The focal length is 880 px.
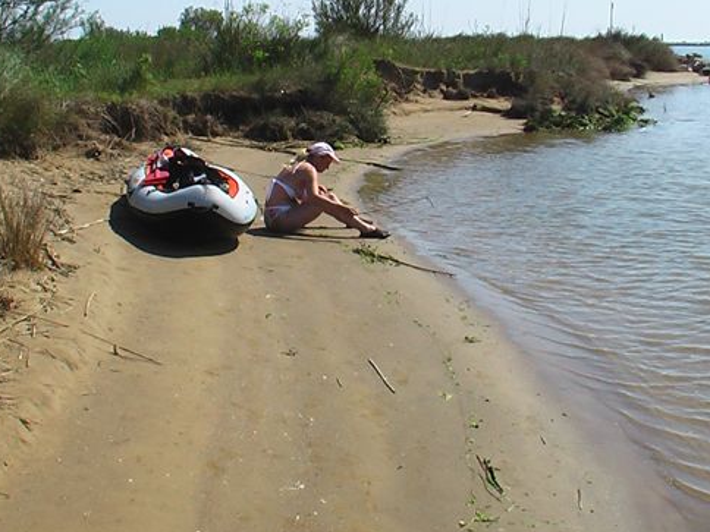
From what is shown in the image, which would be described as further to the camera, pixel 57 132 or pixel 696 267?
pixel 57 132

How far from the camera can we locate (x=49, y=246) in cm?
715

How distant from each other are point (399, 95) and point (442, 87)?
2436 millimetres

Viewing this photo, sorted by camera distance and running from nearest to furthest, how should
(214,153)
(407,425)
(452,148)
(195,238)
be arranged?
(407,425) → (195,238) → (214,153) → (452,148)

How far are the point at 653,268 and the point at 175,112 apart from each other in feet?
29.6

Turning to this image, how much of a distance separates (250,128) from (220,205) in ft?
27.3

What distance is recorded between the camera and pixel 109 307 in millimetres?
6404

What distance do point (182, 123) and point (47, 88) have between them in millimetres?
3295

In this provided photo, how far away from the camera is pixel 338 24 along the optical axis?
2729 centimetres

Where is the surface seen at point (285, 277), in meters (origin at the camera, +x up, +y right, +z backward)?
(-0.11, -0.64, -8.01)

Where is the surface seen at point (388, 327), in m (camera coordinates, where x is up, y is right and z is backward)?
(-0.48, 0.26, -6.95)

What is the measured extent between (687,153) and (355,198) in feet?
32.7

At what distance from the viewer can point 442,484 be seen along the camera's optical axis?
15.3 ft

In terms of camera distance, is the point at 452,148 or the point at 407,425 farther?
the point at 452,148

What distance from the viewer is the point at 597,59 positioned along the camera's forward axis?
3703 centimetres

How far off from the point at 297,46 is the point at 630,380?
14722mm

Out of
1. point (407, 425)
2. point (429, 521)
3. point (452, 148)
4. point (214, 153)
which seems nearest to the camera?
point (429, 521)

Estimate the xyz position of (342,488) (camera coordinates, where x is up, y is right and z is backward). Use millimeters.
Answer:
(-1133, -64, -4491)

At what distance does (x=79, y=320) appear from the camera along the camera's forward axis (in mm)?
5939

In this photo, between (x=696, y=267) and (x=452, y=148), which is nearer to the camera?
(x=696, y=267)

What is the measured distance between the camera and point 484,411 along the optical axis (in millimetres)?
5613

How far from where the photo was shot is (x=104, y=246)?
791 centimetres

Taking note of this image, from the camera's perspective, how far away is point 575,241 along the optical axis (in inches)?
416
